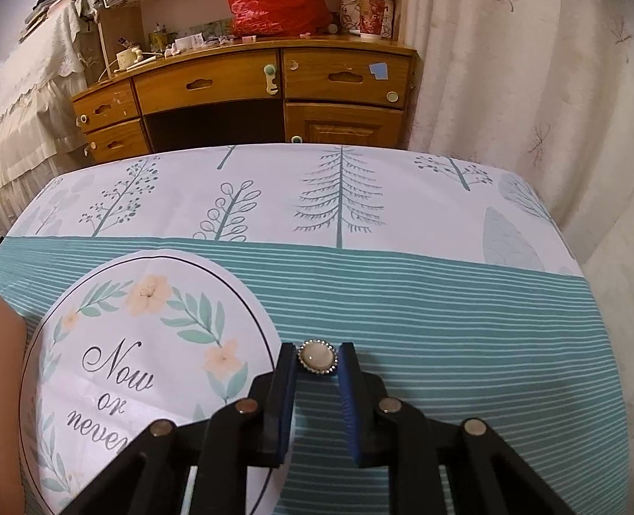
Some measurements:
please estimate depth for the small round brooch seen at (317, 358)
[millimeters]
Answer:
124 millimeters.
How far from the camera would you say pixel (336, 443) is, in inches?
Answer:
4 inches.
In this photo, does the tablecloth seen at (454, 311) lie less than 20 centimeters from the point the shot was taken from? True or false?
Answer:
True.
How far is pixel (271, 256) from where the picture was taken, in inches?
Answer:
7 inches.
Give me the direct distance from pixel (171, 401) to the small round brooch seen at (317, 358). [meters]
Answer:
0.08 meters.
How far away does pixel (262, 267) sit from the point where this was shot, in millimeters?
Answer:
165 millimeters.
